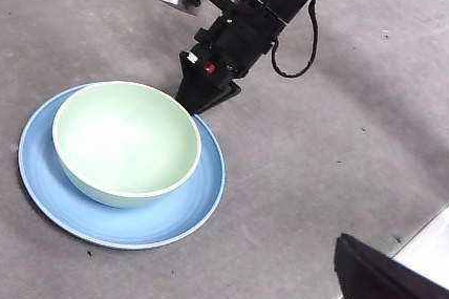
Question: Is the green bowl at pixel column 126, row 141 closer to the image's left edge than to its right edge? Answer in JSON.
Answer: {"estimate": "yes"}

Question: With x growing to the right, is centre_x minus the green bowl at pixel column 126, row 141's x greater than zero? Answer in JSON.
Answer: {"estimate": "yes"}

